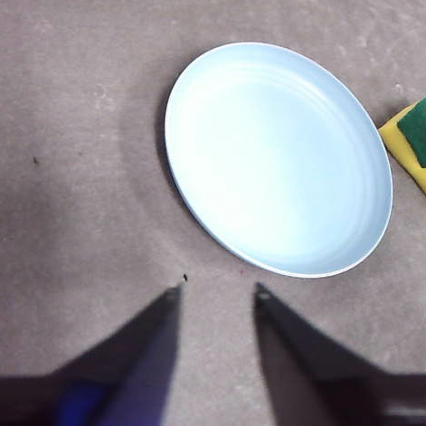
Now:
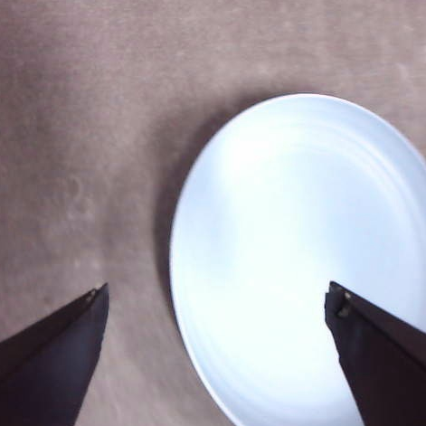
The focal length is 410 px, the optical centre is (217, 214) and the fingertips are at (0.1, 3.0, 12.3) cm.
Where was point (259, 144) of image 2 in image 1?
[229, 76]
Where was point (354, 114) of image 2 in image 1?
[300, 63]
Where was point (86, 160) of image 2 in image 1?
[109, 76]
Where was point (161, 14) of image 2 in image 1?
out of view
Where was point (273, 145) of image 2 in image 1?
[240, 79]
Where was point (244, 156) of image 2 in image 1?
[218, 84]
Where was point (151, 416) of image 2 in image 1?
[152, 238]
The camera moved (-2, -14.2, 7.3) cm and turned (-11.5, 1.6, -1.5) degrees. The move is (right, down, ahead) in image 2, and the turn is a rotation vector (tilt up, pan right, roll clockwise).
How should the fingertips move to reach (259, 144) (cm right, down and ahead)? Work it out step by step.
Same point in image 1: (229, 76)
Lens distortion: small
Corrected for the turn = (229, 76) rotated by (11.5, -1.6, 1.5) degrees = (223, -23)
Shift in y = -23 − 144 = -167 px
Pixels from centre = -23 − 214 = -237 px
Depth = (focal length × move down − pixels from centre × move ahead) ÷ shift = (410 × (-14.2) − (-237) × 7.3) ÷ (-167) = (-5822 − (-1730.1)) ÷ (-167) = -4091.9 ÷ (-167) = 24.5 cm
Right of the camera = (x − centre x) × depth ÷ focal length = (259 − 217) × 24.5 ÷ 410 = 2.5 cm
Down from the camera = (y − centre y) × depth ÷ focal length = (144 − 214) × 24.5 ÷ 410 = -4.2 cm
Offset = (right, down, depth) − fingertips = (2.5, -4.2, 24.5) − (0.1, 3.0, 12.3) = (2.4, -7.2, 12.2) cm
Would closing now pinch that exact spot? no
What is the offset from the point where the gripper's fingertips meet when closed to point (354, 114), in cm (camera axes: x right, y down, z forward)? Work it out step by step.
Same point in image 1: (300, 63)
Lens distortion: small
Corrected for the turn = (300, 63) rotated by (11.5, -1.6, 1.5) degrees = (301, -36)
Shift in y = -36 − 114 = -150 px
Pixels from centre = -36 − 214 = -250 px
Depth = (focal length × move down − pixels from centre × move ahead) ÷ shift = (410 × (-14.2) − (-250) × 7.3) ÷ (-150) = (-5822 − (-1825)) ÷ (-150) = -3997 ÷ (-150) = 26.6 cm
Right of the camera = (x − centre x) × depth ÷ focal length = (354 − 217) × 26.6 ÷ 410 = 8.9 cm
Down from the camera = (y − centre y) × depth ÷ focal length = (114 − 214) × 26.6 ÷ 410 = -6.5 cm
Offset = (right, down, depth) − fingertips = (8.9, -6.5, 26.6) − (0.1, 3.0, 12.3) = (8.8, -9.5, 14.3) cm
Would closing now pinch that exact spot? no
